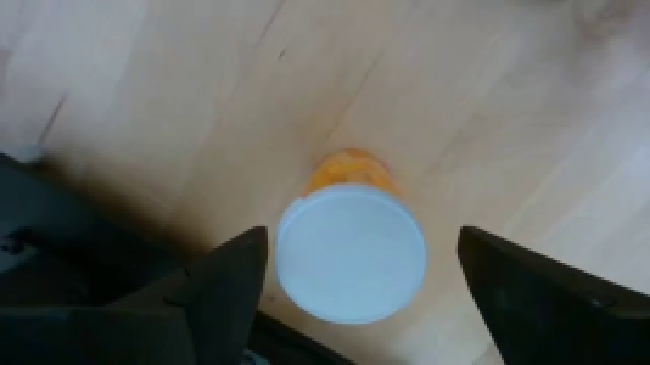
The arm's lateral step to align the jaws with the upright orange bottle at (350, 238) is 0.004m left.
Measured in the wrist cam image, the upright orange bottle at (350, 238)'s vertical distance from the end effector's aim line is 0.011m up.
